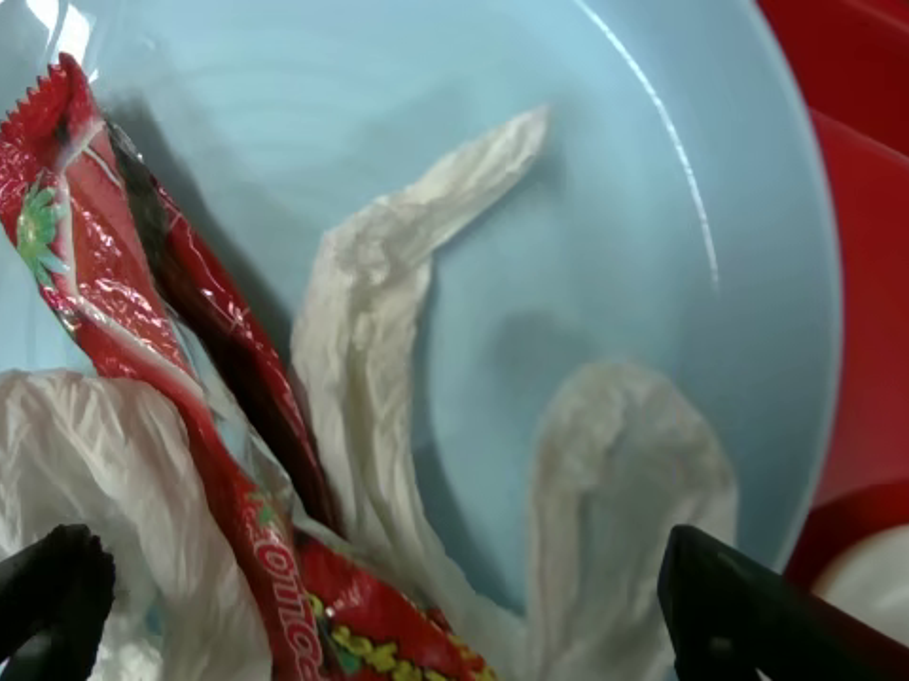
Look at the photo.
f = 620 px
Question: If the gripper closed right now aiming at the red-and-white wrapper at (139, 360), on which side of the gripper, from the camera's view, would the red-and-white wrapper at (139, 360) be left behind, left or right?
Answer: Left.

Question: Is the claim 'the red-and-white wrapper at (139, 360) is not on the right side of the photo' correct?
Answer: Yes.

